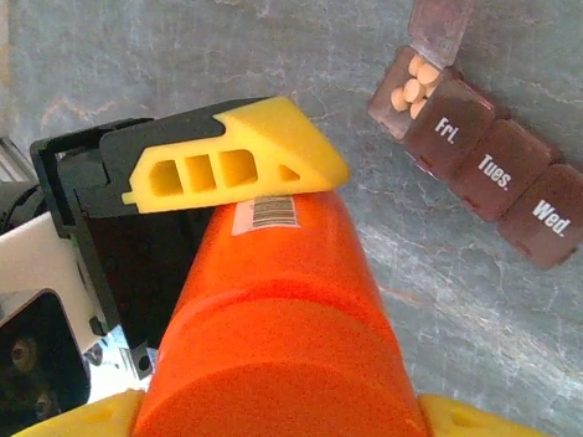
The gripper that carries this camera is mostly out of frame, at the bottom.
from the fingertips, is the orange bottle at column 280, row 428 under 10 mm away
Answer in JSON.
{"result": false}
